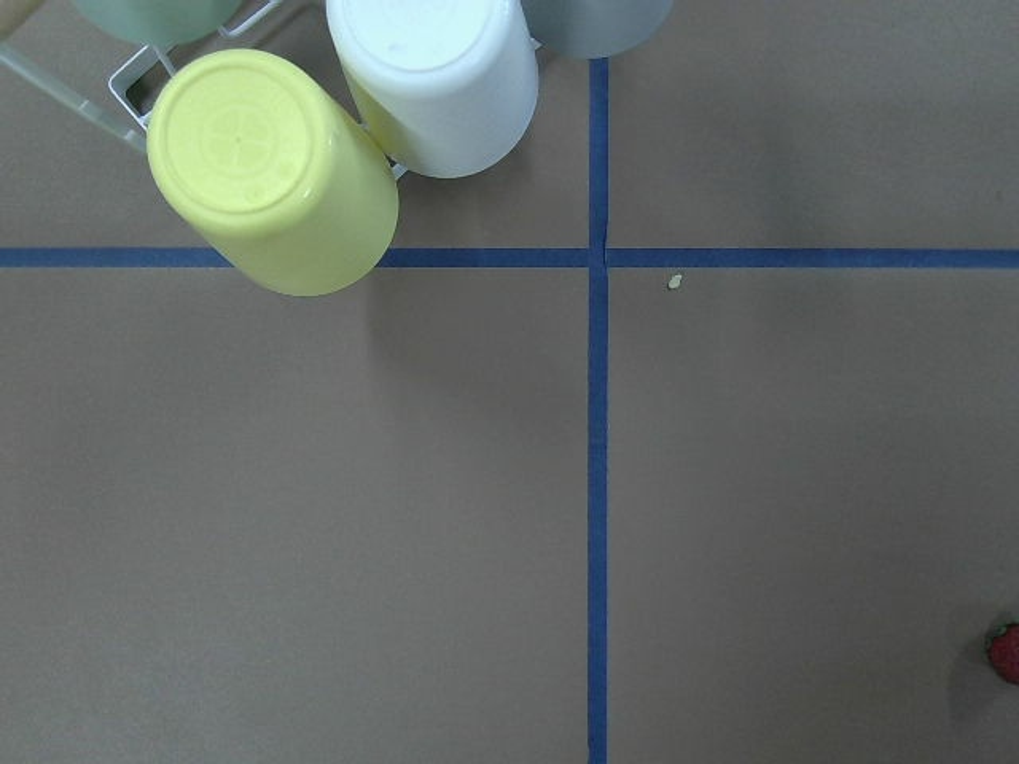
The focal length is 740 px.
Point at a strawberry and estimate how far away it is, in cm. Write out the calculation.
Position in the image: (1003, 640)
Endpoints: (1002, 626), (1002, 677)
Apparent span = 677 - 626 = 51 px
Real span ≈ 2.5 cm
Distance = focal length × real span / apparent span = 740 × 2.5 / 51 = 36.3 cm
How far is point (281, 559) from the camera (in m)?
0.38
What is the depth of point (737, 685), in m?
0.38
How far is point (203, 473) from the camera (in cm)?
37.9
